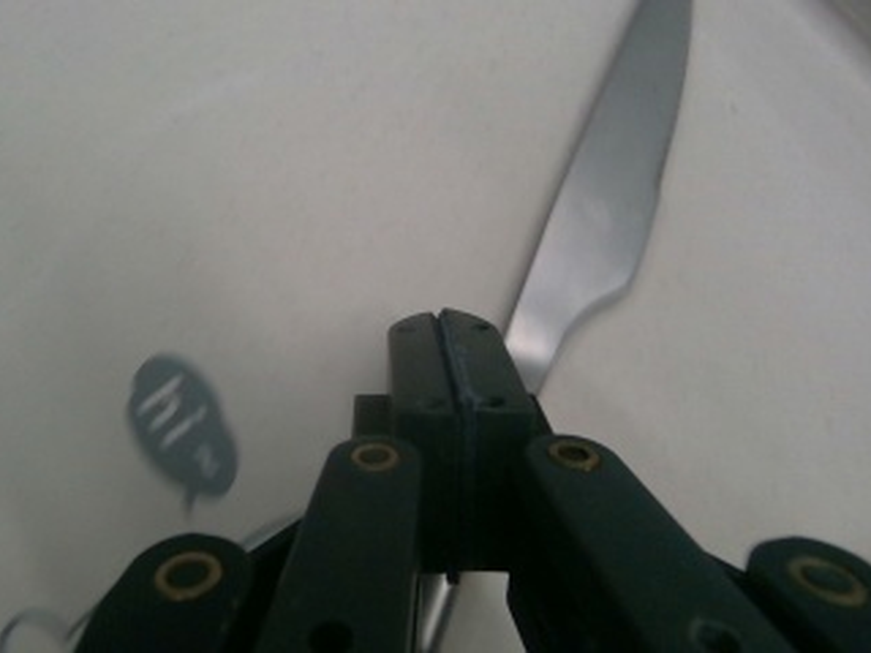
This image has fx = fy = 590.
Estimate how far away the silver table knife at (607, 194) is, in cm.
13.0
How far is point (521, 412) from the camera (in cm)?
7.6
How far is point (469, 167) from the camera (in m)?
0.134
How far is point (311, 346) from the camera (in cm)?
12.4
